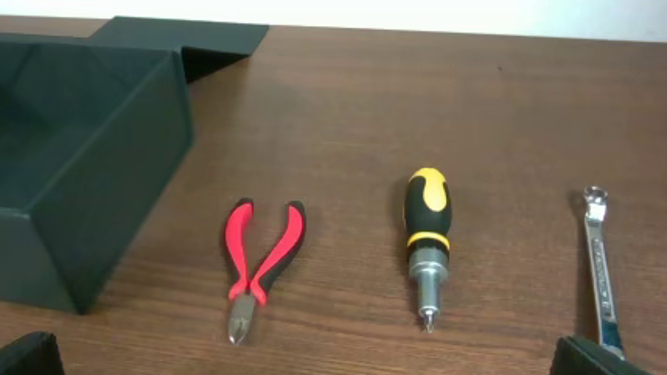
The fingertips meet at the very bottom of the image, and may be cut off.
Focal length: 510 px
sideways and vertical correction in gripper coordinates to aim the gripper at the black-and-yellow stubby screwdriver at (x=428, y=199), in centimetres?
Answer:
right 7.6 / down 7.4
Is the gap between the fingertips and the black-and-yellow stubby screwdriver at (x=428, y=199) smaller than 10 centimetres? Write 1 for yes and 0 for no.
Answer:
0
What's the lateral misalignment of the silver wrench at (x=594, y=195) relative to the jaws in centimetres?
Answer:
right 20.0
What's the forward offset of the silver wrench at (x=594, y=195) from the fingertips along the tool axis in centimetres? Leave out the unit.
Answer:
24.2
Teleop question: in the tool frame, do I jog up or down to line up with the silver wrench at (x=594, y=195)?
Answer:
down
